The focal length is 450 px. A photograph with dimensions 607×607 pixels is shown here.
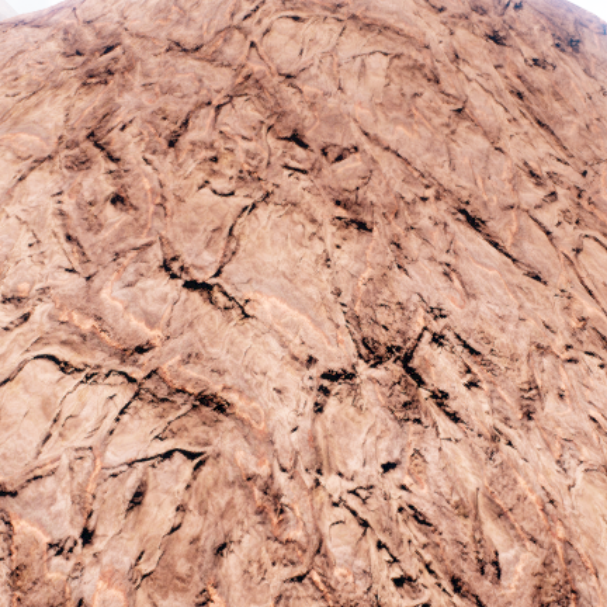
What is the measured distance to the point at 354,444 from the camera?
8.48 ft

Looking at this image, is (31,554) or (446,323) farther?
(446,323)

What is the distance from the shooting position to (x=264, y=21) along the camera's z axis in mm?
5324

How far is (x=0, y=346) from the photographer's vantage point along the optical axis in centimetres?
306

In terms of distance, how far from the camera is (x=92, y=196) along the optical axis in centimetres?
398

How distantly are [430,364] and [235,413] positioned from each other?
4.31 ft

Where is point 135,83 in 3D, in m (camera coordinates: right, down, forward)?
(-1.74, -2.26, 5.10)

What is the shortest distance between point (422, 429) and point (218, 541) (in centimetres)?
133

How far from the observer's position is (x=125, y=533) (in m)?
2.26

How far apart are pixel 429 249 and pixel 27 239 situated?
317 centimetres

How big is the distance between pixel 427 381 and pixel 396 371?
212 millimetres

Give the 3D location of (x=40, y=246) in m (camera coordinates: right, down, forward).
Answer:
(-2.04, -0.42, 3.67)

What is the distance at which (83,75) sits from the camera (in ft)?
17.8

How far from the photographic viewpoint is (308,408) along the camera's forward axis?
2729 mm

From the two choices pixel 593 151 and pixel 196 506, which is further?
pixel 593 151

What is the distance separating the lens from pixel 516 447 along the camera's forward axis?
262cm

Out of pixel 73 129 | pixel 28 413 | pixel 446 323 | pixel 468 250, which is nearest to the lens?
pixel 28 413

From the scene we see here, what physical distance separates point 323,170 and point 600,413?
9.24ft

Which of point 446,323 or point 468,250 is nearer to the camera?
point 446,323

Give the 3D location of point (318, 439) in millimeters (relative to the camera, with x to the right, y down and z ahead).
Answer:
(91, 817, 2605)

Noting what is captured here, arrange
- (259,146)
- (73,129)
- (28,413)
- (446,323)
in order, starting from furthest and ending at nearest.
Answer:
(73,129)
(259,146)
(446,323)
(28,413)

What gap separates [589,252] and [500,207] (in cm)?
81

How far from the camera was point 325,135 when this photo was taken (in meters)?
4.23
